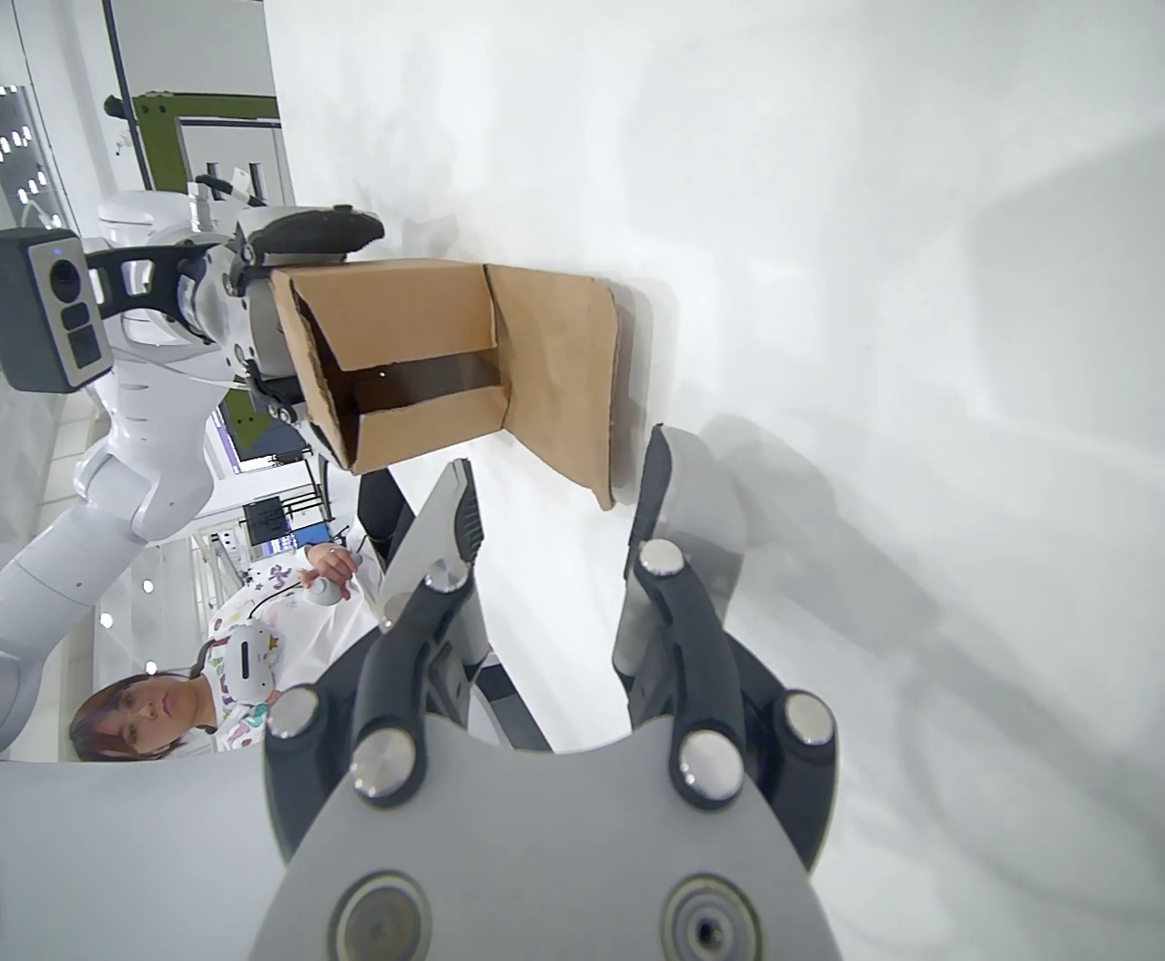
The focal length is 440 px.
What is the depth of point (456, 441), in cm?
20.2
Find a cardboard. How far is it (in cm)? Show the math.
Position in the image: (410, 359)
Opposite edges: (435, 449), (457, 262)
Apparent size = √((457 - 435)² + (449 - 262)²) = 188 px
Physical size ≈ 8.1 cm
Depth = focal length × physical size / apparent size = 440 × 8.1 / 188 = 19.0 cm
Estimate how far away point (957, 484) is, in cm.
7.3
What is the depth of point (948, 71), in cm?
5.6
